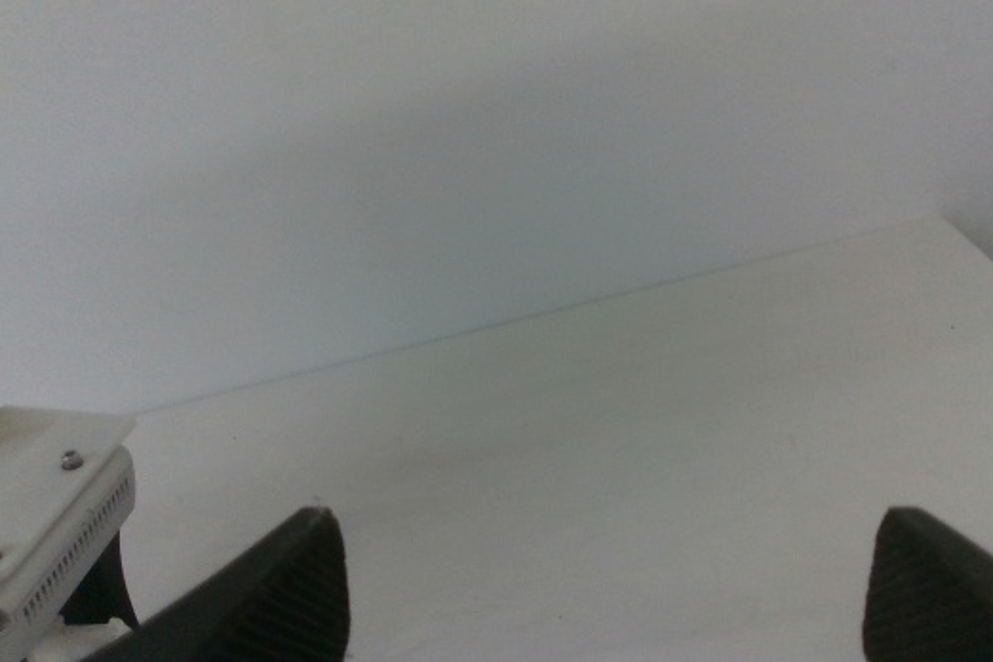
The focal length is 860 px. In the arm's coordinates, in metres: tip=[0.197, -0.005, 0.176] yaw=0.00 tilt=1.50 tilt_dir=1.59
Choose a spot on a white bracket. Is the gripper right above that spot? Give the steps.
White bracket: pixel (31, 514)
Spot straight below the gripper: below the picture
Offset right in the picture ≈ -0.192 m
Offset up in the picture ≈ 0.131 m
Picture right, in the arm's axes = (cos(yaw), sin(yaw)) = (cos(0.00), sin(0.00)) = (1.000, 0.000)
Picture up, in the arm's axes = (-sin(yaw), cos(yaw)) = (0.000, 1.000)
Move = offset right · picture right + offset up · picture up = -0.192 · (1.000, 0.000) + 0.131 · (0.000, 1.000) = (-0.192, 0.131) m
Target = tip + move = (0.197, -0.005) + (-0.192, 0.131) = (0.005, 0.126) m
Length of the move = √((-0.192)² + 0.131²) = 0.232 m
Lined up (within 0.02 m)? 0.232 ≥ 0.02, so no
